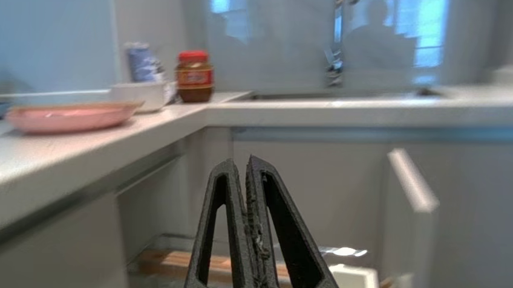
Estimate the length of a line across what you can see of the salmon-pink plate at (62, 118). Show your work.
Real size ≈ 16.9 cm
Edge pixels: (8, 121), (132, 115)
Size in the image = √((132 − 8)² + (121 − 115)²) = 124 px
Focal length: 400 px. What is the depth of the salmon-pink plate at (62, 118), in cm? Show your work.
Distance from the camera = focal length × real size / size in the image = 400 × 16.9 / 124 = 54.5 cm
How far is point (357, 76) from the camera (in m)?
1.268
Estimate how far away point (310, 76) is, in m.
1.312
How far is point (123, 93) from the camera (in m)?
0.741
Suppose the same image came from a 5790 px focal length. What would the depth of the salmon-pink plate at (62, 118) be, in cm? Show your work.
Distance from the camera = focal length × real size / size in the image = 5790 × 16.9 / 124 = 789.1 cm
